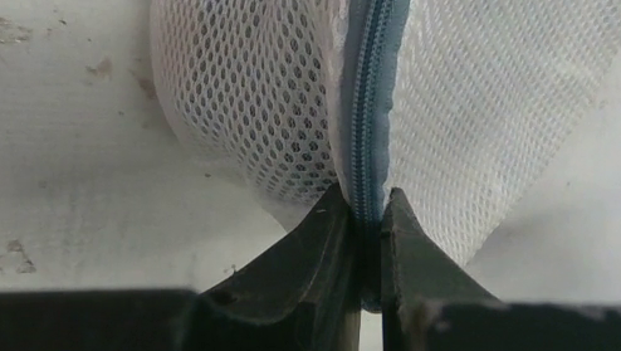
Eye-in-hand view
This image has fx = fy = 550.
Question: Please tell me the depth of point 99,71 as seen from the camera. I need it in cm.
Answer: From the lens, point 99,71 is about 20.5 cm away.

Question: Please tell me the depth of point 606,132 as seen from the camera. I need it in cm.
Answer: From the lens, point 606,132 is about 41.3 cm away.

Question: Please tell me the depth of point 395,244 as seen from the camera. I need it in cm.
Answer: From the lens, point 395,244 is about 9.8 cm away.

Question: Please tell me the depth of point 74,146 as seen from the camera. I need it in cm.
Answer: From the lens, point 74,146 is about 20.8 cm away.

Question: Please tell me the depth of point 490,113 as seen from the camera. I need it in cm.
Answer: From the lens, point 490,113 is about 17.5 cm away.

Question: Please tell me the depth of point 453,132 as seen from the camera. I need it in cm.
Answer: From the lens, point 453,132 is about 16.5 cm away.

